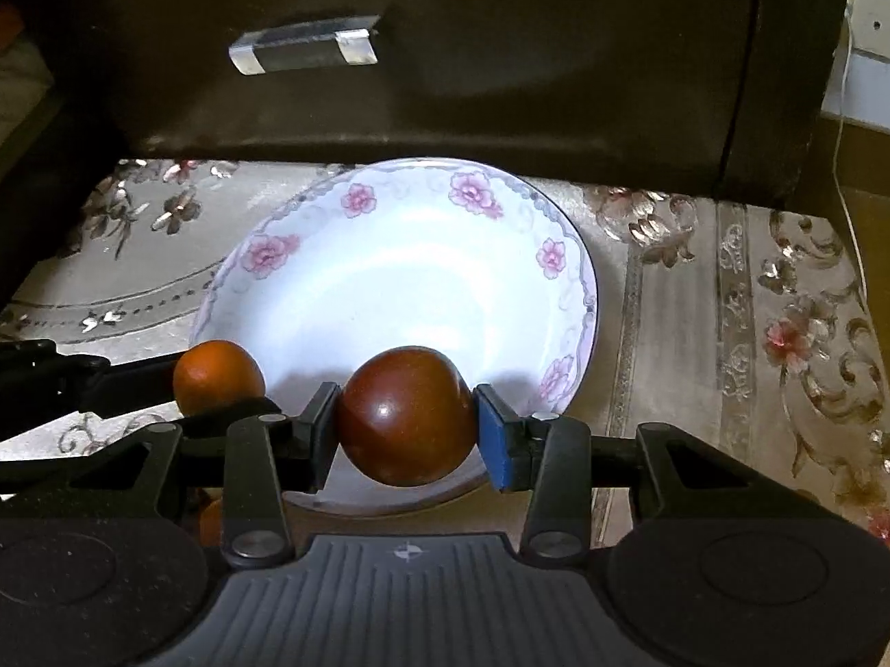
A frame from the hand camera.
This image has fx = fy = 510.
If you edit the photo so the small orange near <215, 372> and the dark red tomato near <405, 412> trade places, would the small orange near <215, 372> then be on the right or left of the dark red tomato near <405, 412>?
right
Measuring sideways from the small orange near <215, 372>, which edge of the frame, right or left, could a ruler reach in the shortest distance?
left
